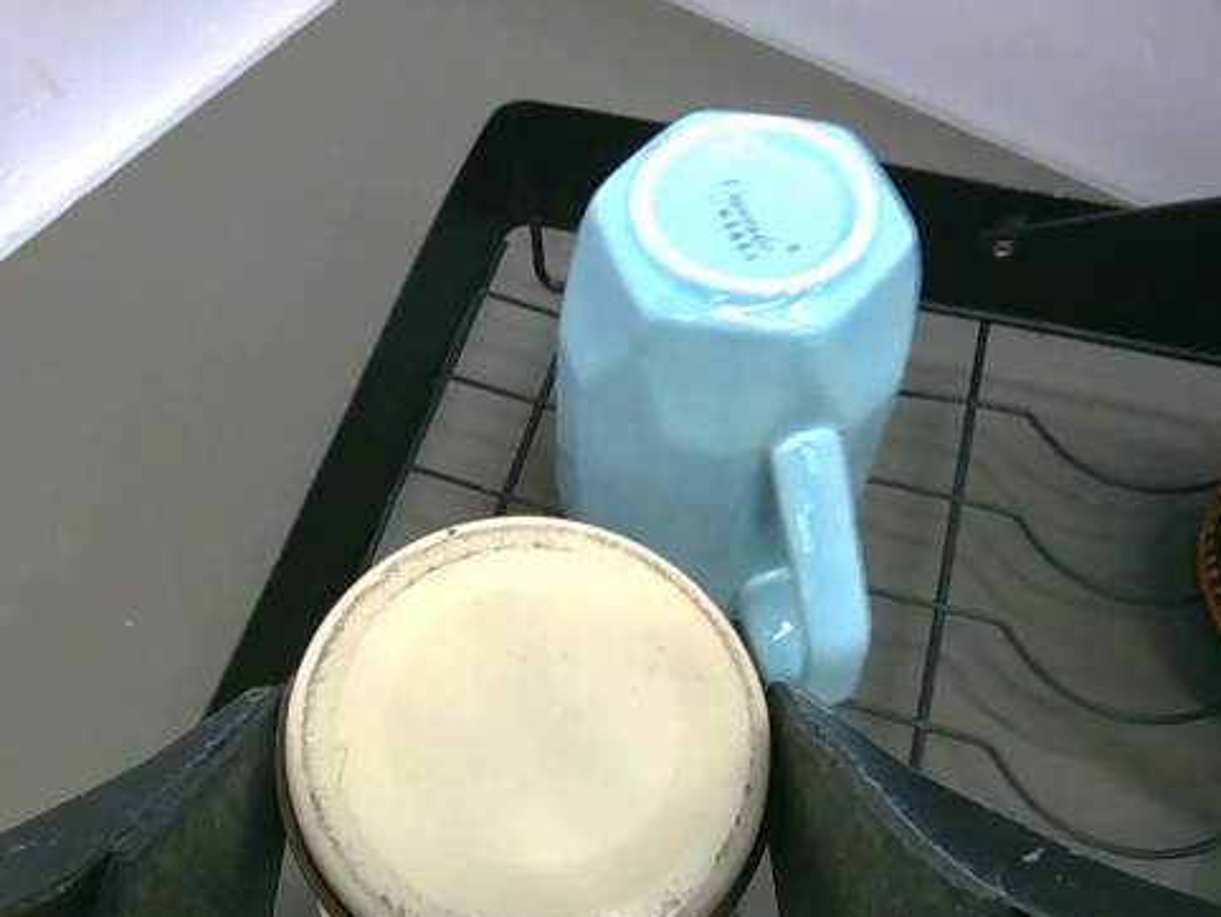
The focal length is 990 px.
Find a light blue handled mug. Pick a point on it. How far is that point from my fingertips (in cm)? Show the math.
Where the fingertips would meet: pixel (525, 714), depth ~ 14.9 cm
Light blue handled mug: pixel (740, 300), depth ~ 18.2 cm
Forward = object depth - fingertip depth = 18.2 - 14.9 = 3.3 cm
Right of the fingertips ~ 4.0 cm
Down from the fingertips ~ -7.2 cm
Straight-line distance = sqrt(forward**2 + right**2 + down**2) = sqrt(3.3**2 + 4.0**2 + (-7.2)**2) = 8.9 cm
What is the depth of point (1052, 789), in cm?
25.2
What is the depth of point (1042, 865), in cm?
8.2
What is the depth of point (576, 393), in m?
0.220
